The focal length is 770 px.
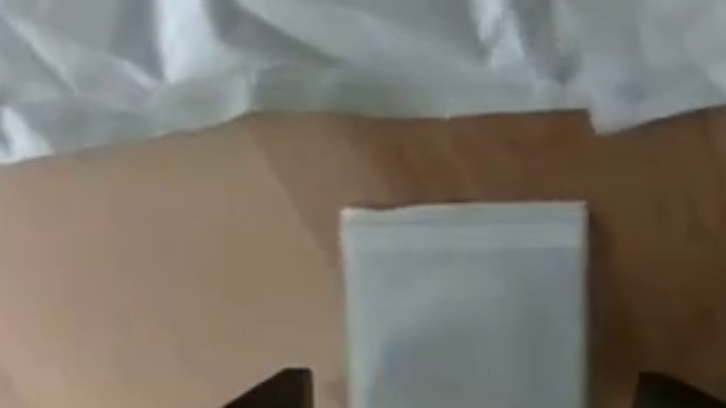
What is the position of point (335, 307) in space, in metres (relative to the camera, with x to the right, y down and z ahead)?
(-0.004, 0.016, 0.119)

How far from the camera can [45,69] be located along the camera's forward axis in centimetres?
10.9

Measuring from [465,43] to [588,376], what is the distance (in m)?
0.052

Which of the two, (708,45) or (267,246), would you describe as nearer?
(708,45)

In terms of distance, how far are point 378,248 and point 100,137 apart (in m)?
0.042

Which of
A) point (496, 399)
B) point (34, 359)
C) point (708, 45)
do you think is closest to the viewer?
point (708, 45)

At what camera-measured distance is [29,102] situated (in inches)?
4.36

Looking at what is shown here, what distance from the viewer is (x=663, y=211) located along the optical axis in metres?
0.102

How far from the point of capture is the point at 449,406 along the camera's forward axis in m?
0.117

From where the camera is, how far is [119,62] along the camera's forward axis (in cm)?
10.7

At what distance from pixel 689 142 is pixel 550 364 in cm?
3.7

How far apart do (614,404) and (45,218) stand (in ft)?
0.310

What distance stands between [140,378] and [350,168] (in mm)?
55

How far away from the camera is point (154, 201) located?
12.1 centimetres

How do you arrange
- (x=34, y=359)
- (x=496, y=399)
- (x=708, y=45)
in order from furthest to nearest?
(x=34, y=359) → (x=496, y=399) → (x=708, y=45)

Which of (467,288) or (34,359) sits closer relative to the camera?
(467,288)

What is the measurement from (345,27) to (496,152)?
26mm

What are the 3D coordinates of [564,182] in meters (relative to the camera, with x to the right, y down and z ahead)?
(0.028, -0.003, 0.105)

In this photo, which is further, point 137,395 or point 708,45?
point 137,395

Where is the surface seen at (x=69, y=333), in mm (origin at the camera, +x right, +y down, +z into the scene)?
(-50, 22, 133)

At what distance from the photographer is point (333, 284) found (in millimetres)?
118

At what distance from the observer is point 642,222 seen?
10.3 cm

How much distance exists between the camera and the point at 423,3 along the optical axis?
0.099 meters
